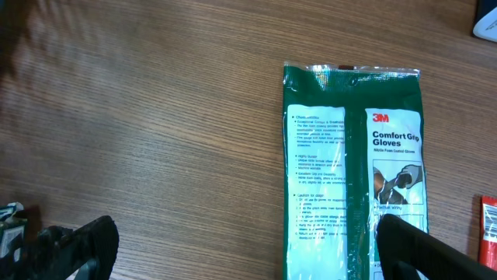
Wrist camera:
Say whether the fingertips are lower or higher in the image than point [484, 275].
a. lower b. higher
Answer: b
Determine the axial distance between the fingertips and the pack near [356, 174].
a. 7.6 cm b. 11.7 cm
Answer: b
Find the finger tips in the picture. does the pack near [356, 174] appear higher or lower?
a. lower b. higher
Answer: b
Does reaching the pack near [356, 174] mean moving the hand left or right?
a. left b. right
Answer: b
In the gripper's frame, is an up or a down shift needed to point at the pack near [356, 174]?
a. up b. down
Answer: b
